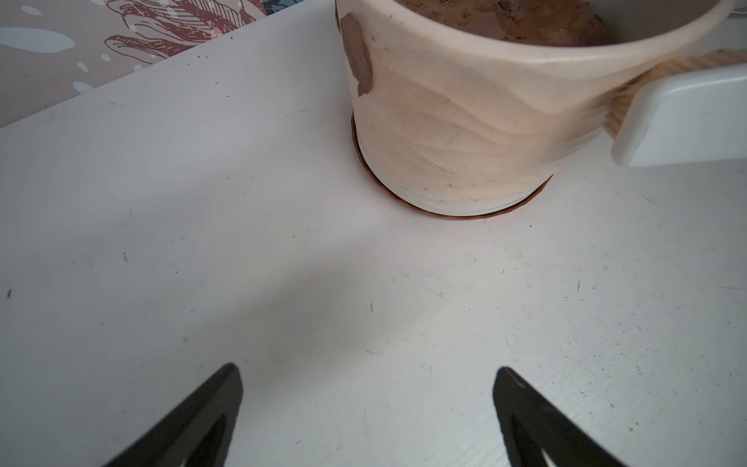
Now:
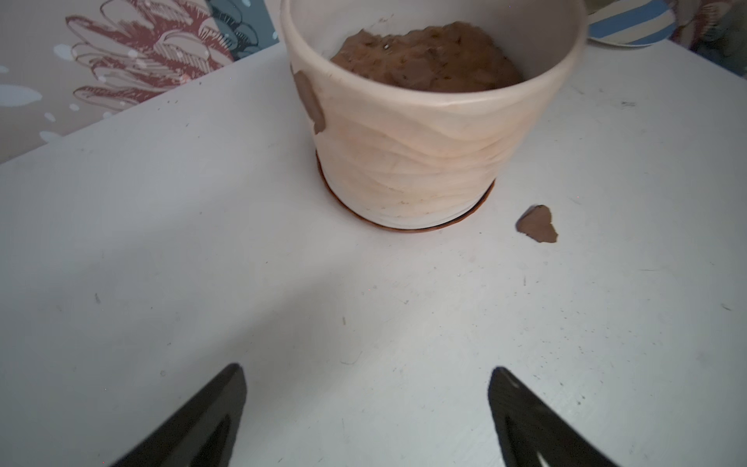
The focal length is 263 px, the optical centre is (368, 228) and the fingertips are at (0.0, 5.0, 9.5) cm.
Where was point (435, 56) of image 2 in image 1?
[506, 10]
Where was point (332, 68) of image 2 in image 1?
[394, 7]
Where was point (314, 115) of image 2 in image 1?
[360, 72]
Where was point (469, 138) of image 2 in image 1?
[557, 111]
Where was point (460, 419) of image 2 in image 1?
[491, 427]
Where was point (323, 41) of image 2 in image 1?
out of view
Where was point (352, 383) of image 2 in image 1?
[376, 373]
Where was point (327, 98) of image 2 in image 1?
[380, 49]
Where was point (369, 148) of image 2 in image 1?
[424, 115]
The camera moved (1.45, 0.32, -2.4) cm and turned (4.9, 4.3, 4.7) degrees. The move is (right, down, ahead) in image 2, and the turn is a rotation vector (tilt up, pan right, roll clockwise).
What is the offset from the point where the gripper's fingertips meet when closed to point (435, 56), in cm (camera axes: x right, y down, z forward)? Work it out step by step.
Same point in image 1: (506, 10)
Lens distortion: small, but non-square pixels can throw off triangulation
Estimated depth: about 24.4 cm
Right of the camera: about 6.2 cm
Down from the camera: about -15.0 cm
From the fingertips = (right, down, depth) - fingertips = (6.2, -15.0, 24.4) - (0.0, 5.0, 9.5) = (6.2, -20.0, 14.9) cm
Between the fingers? no
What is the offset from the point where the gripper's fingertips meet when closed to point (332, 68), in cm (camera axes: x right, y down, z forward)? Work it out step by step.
Same point in image 1: (394, 7)
Lens distortion: small
Without the rotation = (394, 7) rotated by (-4.9, -4.3, -4.7) degrees = (357, 43)
Disparity in x = 357 - 332 = 25 px
Pixels from centre = 357 - 368 = -11 px
Depth = (focal length * move right - pixels from centre * move ahead) / disparity = (263 * 1.45 - (-11) * (-2.4)) / 25 = (381.35 - 26.4) / 25 = 354.95 / 25 = 14.2 cm
Right of the camera: about -1.9 cm
Down from the camera: about -8.1 cm
From the fingertips = (right, down, depth) - fingertips = (-1.9, -8.1, 14.2) - (0.0, 5.0, 9.5) = (-1.9, -13.1, 4.7) cm
Between the fingers? no
